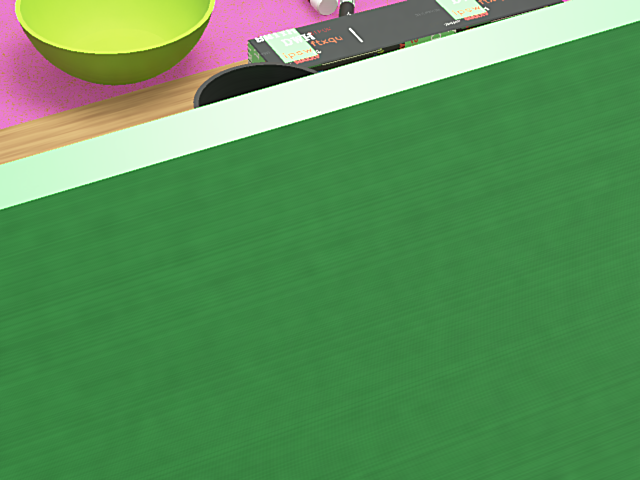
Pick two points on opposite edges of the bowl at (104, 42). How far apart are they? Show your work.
Real size ≈ 10.6 cm
Opposite edges: (31, 42), (197, 42)
Size in pixels = 197 − 31 = 166 px
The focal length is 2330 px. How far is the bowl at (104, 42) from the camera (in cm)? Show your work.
Distance from the camera = focal length × real size ÷ size in pixels = 2330 × 10.6 ÷ 166 = 148.8 cm
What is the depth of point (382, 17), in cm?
150.6
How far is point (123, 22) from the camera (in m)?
1.572
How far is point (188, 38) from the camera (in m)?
1.489
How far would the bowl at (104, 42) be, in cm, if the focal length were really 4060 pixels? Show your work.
Distance from the camera = focal length × real size ÷ size in pixels = 4060 × 10.6 ÷ 166 = 259.3 cm
